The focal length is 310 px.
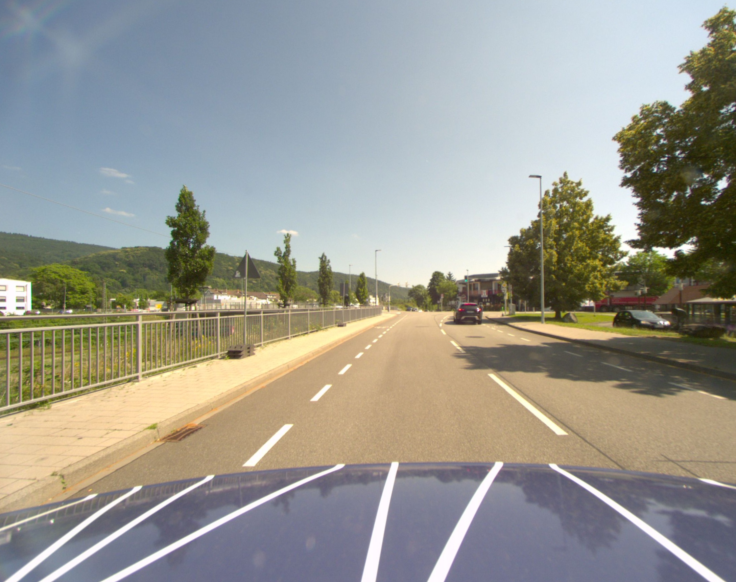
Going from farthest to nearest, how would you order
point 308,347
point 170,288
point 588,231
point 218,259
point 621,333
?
point 588,231, point 621,333, point 308,347, point 218,259, point 170,288

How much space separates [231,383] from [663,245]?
13.9m

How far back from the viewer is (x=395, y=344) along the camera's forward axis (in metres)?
12.6

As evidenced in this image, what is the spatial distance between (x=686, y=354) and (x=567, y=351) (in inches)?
117

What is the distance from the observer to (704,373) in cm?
602

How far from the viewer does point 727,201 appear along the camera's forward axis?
293 inches

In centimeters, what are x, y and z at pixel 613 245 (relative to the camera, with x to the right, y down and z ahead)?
(2171, -400, 2559)

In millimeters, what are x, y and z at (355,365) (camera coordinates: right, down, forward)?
(-306, 2106, 8554)

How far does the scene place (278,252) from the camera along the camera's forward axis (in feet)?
56.3

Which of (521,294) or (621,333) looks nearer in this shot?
(621,333)

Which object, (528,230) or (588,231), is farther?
(528,230)

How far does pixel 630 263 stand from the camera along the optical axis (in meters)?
51.8

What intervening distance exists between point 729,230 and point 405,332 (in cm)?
1316

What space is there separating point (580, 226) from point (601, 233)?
2.00 m

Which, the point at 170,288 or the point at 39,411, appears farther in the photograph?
the point at 170,288

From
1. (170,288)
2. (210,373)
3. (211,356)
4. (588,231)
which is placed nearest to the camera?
(210,373)

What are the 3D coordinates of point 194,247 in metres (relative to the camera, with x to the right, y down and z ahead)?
(-5.31, -1.30, 10.16)

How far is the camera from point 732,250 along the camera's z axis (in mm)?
8234

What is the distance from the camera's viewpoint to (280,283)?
660 inches

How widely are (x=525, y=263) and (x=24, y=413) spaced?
27.4 meters

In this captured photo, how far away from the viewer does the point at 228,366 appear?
826 cm

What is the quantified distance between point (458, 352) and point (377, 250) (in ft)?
113

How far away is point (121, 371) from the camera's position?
6.39 m
